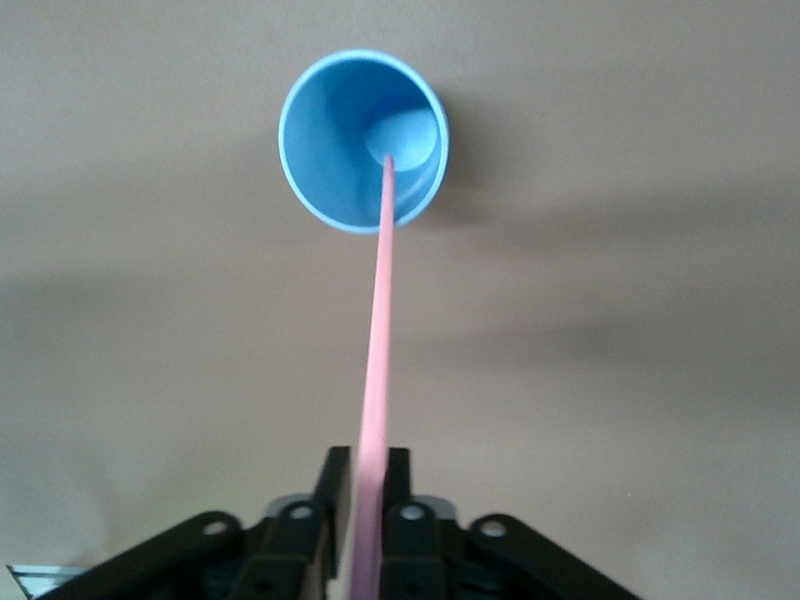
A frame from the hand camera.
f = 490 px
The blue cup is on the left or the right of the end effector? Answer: Left
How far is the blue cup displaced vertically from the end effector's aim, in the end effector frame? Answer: Up: 16.1 cm
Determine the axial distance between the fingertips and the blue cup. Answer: 14.4 cm
